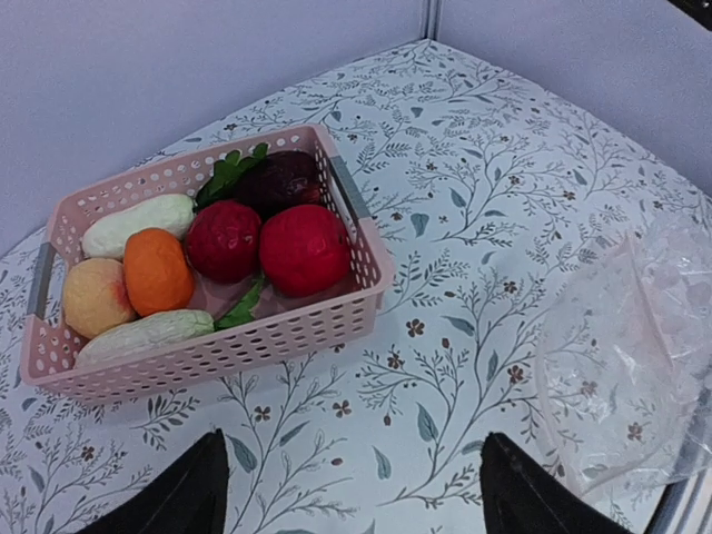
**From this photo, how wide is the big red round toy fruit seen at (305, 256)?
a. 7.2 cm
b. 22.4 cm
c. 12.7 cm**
a

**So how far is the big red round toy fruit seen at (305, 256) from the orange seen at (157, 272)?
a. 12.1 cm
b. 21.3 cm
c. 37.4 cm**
a

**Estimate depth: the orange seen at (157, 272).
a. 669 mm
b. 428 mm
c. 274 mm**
c

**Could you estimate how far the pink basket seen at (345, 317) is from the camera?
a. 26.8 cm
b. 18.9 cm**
a

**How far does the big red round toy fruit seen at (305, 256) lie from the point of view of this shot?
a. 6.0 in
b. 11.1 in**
b

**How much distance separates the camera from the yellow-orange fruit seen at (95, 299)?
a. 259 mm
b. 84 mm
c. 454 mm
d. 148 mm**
a

